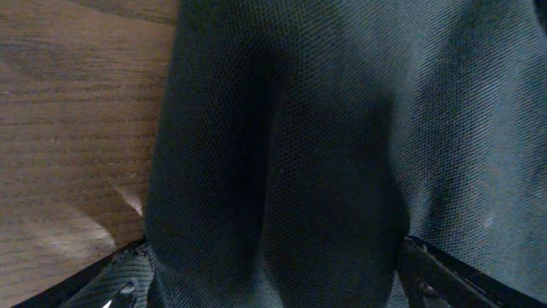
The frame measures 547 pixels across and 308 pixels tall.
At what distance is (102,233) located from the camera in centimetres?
9.3

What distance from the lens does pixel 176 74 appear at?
83 mm

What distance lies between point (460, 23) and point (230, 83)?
85mm

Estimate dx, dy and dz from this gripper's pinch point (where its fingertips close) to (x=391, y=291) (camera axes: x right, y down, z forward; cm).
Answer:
(4.2, 1.5, 0.3)

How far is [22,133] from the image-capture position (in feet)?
0.262

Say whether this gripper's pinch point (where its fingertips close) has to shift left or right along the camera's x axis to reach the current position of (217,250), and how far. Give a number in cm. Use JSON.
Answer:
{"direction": "left", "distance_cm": 1.7}

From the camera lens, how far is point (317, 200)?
0.083 m

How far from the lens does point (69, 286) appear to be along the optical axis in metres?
0.062

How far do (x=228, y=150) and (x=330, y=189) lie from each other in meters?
0.033

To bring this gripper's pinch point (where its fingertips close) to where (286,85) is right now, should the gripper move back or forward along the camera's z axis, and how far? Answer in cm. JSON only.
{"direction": "back", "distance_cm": 1.8}

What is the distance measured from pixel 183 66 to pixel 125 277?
64 mm

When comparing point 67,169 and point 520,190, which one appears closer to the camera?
point 67,169

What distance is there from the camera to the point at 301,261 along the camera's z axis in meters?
0.084

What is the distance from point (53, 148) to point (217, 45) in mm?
59

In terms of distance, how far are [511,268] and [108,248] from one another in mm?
156

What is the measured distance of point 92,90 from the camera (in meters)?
0.085

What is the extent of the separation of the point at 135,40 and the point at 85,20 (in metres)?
0.014

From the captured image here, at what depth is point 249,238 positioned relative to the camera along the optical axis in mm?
89

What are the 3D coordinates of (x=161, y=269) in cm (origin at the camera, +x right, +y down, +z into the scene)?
(-3.6, 3.6, 8.7)

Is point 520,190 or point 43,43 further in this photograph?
point 520,190

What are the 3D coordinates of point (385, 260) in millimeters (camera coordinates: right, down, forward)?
(38, 37, 95)

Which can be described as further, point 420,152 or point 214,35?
point 420,152

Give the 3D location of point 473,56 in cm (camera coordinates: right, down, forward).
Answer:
(7.0, -3.5, 9.8)

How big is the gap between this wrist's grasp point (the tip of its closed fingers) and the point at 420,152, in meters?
0.063

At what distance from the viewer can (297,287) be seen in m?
0.085
